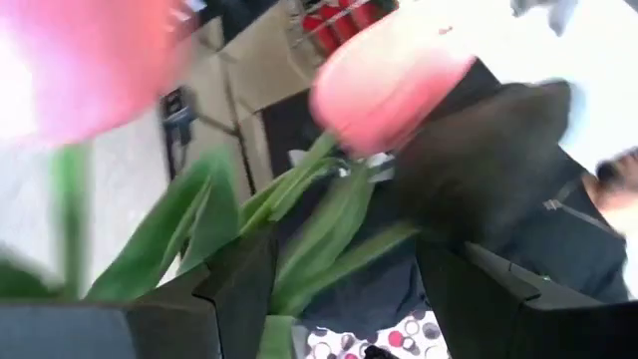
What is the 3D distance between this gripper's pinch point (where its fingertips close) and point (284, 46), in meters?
4.61

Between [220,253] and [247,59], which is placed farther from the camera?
[247,59]

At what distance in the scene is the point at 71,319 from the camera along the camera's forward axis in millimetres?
35

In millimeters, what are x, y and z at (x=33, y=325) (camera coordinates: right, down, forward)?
(-31, 16, 35)

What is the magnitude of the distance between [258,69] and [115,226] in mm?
3148

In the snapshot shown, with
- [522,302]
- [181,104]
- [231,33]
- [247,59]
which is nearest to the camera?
[522,302]

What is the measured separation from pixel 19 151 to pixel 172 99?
0.20m

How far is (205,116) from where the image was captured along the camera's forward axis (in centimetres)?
210.4

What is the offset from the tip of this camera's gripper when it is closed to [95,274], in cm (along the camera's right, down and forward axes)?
(-22.6, 6.9, 19.6)

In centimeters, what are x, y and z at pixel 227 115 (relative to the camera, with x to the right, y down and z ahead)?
(-67.7, -48.7, 234.4)

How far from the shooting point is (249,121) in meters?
2.58

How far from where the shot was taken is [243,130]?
2.44m

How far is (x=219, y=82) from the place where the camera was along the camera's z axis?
7.977 ft

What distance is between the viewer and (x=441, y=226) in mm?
103

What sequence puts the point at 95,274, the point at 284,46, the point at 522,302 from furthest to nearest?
the point at 284,46 > the point at 95,274 > the point at 522,302

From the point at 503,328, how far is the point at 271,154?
240.4 centimetres

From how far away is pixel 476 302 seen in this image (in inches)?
2.85

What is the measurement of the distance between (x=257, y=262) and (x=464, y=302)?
2.01 inches

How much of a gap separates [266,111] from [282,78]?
1.25 meters

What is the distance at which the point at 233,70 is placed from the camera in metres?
2.71

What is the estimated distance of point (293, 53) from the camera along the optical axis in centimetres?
426.3

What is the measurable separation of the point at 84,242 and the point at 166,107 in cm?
22.8

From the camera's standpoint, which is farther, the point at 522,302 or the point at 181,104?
the point at 181,104

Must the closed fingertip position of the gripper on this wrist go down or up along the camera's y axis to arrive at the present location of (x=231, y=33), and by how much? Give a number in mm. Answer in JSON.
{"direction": "up", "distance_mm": 1222}

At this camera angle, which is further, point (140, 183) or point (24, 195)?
point (140, 183)

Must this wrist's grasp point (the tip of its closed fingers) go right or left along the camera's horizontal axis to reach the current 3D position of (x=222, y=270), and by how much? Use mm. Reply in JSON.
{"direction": "left", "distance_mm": 31}

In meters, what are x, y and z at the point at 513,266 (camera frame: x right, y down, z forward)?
(0.044, 0.019, 0.073)
